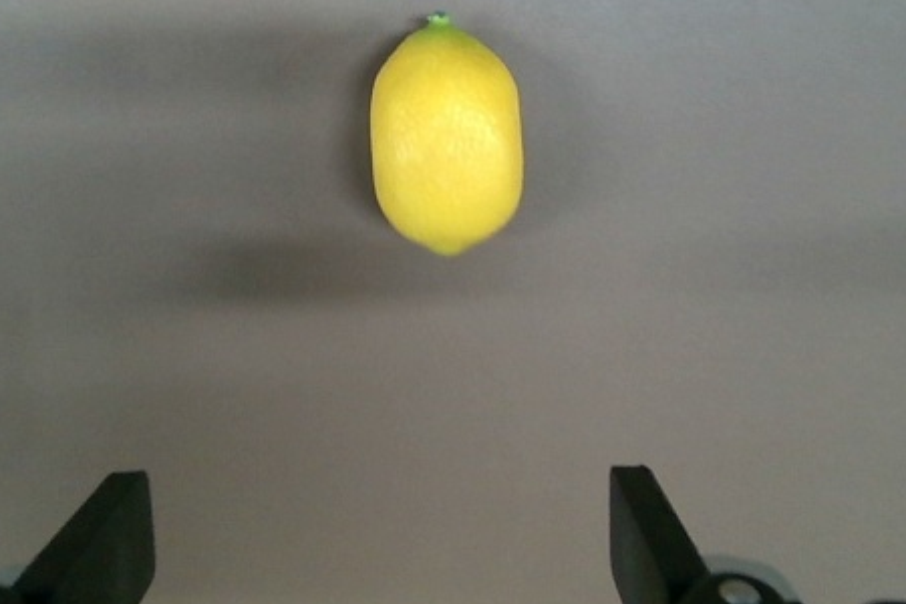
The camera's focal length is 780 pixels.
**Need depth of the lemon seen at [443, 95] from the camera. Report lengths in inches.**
Approximately 10.8 in.

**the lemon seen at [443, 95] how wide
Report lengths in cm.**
Approximately 5.5 cm.

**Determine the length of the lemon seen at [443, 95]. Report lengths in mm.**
Approximately 94 mm.

